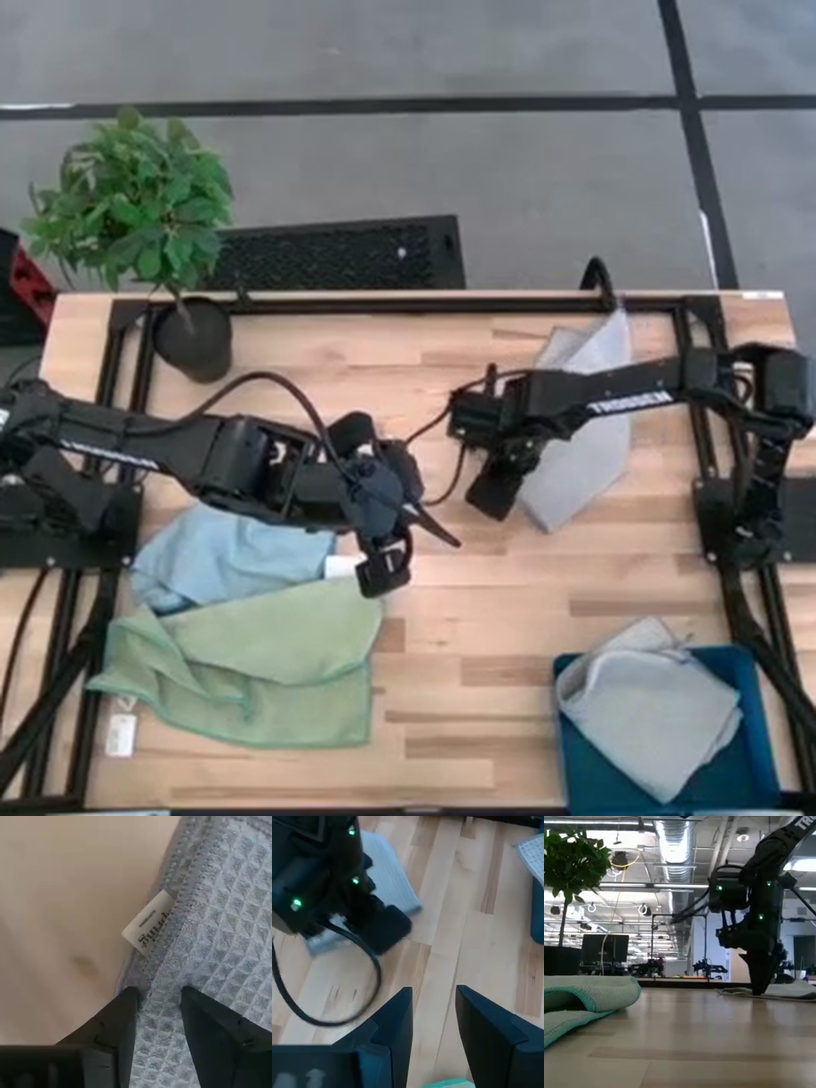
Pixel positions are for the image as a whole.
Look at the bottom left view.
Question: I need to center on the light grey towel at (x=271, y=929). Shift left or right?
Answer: right

